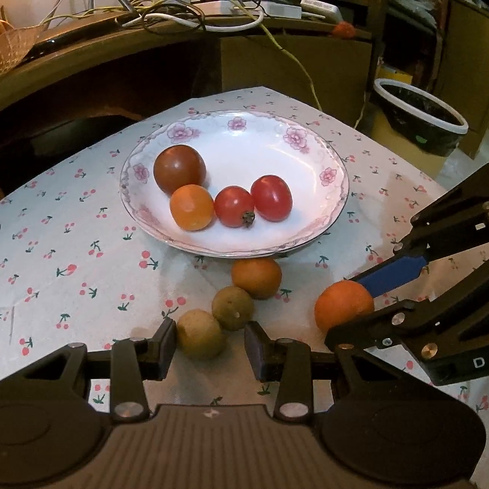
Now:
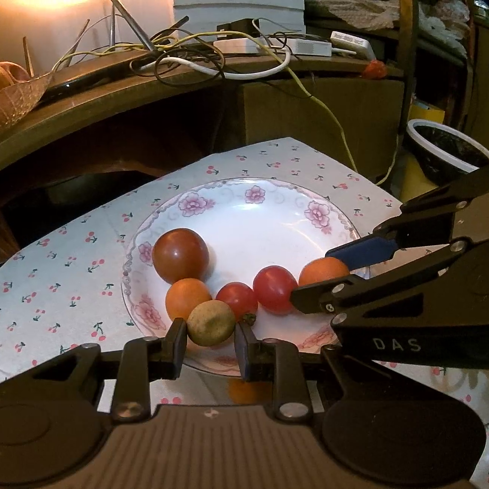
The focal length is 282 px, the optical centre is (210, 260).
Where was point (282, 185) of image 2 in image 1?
[261, 115]
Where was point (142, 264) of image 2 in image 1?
[138, 182]
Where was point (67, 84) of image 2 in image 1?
[54, 39]
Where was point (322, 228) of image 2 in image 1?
[300, 149]
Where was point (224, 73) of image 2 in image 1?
[205, 26]
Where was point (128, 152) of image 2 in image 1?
[112, 99]
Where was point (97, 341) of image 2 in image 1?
[96, 257]
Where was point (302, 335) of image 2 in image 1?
[293, 231]
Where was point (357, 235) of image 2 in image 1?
[334, 151]
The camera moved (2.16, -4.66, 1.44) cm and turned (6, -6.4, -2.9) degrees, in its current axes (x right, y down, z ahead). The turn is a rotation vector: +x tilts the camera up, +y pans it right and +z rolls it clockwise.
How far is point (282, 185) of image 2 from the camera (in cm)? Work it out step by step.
In image 1: (261, 115)
Lens distortion: too large to triangulate
Estimated depth ≈ 24.4 cm
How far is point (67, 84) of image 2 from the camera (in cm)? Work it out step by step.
In image 1: (54, 39)
Lens distortion: too large to triangulate
Estimated depth ≈ 28.4 cm
